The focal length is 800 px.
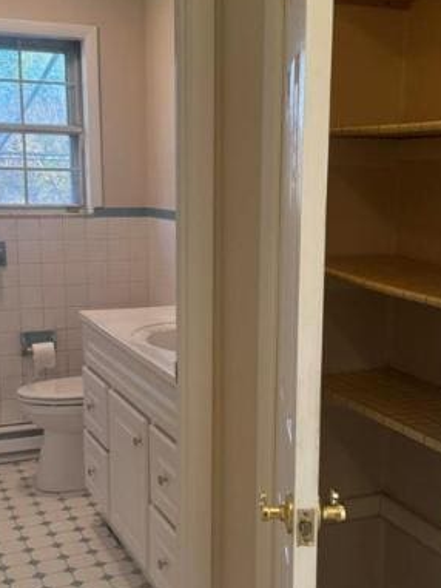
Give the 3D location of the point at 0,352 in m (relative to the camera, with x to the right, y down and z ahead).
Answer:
(-1.17, 0.31, 4.27)

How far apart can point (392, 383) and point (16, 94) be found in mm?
2949

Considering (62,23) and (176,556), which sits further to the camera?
(62,23)

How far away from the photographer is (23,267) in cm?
426

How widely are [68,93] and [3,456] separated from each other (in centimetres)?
197

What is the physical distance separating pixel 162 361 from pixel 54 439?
149 centimetres

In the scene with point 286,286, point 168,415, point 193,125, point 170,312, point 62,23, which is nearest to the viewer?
point 286,286

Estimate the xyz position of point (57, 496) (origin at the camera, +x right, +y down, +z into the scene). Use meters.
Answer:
(-0.77, 0.96, 3.78)

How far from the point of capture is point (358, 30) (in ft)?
6.83

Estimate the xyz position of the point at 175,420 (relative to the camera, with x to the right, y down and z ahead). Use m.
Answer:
(-0.13, 0.37, 2.35)

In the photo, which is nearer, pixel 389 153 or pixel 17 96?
pixel 389 153

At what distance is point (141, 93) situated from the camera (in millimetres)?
4376

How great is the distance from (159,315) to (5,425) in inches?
58.2

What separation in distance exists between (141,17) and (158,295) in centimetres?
147

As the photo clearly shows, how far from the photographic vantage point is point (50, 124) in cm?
430

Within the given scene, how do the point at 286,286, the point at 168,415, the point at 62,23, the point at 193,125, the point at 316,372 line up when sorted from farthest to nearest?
1. the point at 62,23
2. the point at 168,415
3. the point at 193,125
4. the point at 286,286
5. the point at 316,372

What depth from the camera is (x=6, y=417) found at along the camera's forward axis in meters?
4.33

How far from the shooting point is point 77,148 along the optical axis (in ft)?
14.3

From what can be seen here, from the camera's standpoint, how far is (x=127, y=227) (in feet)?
14.5

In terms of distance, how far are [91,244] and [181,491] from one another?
244 centimetres

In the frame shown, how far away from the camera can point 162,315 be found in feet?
10.9

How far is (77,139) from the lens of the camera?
14.3 ft

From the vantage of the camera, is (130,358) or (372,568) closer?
(372,568)
